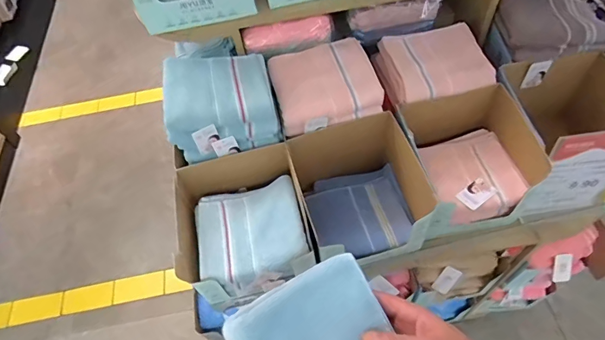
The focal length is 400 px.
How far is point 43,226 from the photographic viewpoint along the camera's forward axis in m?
1.847

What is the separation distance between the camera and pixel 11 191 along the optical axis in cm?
199.8

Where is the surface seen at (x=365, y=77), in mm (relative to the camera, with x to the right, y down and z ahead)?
(119, -174, 745)

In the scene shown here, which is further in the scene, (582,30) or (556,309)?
(556,309)

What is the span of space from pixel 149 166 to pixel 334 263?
1685 millimetres

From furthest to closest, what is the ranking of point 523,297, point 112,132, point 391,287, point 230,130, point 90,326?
point 112,132
point 90,326
point 523,297
point 391,287
point 230,130

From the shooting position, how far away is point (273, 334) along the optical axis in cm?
35.2

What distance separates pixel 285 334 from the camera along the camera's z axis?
35.6 cm

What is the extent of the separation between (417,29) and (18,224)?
1.976 metres

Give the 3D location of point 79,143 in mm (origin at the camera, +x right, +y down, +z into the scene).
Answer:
(-1215, -143, 2153)

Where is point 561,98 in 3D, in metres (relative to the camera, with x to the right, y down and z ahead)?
(0.555, -0.153, 0.848)

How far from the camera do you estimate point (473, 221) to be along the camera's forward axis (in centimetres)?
73.5

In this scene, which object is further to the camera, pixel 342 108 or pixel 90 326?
pixel 90 326

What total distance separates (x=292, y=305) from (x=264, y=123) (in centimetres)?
38.7

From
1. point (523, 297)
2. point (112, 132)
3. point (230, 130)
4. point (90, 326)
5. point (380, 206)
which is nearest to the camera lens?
point (230, 130)

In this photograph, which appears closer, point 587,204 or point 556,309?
point 587,204

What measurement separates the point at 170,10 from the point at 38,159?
1.846 metres

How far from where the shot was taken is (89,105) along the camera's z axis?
88.33 inches

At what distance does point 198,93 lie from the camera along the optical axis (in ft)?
2.230

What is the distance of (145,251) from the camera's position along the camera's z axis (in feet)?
5.995

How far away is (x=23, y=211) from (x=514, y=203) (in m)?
2.123

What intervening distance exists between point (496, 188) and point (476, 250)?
0.686ft

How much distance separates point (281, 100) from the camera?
2.384 ft
